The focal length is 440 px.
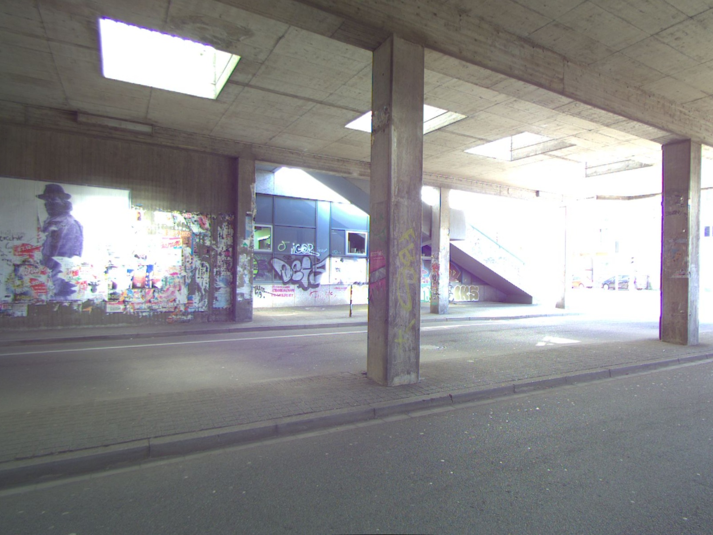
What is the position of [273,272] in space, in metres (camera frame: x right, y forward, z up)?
(-3.10, 16.74, -0.19)

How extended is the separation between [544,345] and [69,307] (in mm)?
10709

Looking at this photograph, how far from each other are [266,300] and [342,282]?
3175mm

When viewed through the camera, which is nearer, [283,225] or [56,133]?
[56,133]

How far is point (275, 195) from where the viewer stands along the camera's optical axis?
55.1 ft

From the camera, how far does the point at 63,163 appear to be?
35.7 feet

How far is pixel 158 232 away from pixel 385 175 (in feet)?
28.0

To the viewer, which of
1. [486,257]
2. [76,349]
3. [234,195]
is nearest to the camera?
[76,349]

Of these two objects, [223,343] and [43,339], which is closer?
[223,343]

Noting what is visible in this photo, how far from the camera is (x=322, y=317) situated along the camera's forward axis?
516 inches

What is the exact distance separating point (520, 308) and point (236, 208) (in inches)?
448

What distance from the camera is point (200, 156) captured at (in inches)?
483

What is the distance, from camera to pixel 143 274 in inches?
457

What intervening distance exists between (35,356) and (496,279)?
17727mm

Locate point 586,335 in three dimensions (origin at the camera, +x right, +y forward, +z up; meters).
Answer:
(5.26, 9.66, -1.50)

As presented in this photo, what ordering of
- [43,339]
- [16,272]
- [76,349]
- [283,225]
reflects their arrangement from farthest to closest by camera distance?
[283,225] > [16,272] > [43,339] > [76,349]

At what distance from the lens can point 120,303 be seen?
11380 millimetres

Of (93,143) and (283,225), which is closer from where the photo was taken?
(93,143)

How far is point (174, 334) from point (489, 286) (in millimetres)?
15865

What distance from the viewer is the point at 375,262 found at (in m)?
5.38

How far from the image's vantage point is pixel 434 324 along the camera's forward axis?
1218 centimetres

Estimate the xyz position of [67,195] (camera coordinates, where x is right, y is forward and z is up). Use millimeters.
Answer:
(-6777, 10891, 1623)

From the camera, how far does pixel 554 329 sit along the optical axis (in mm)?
10784
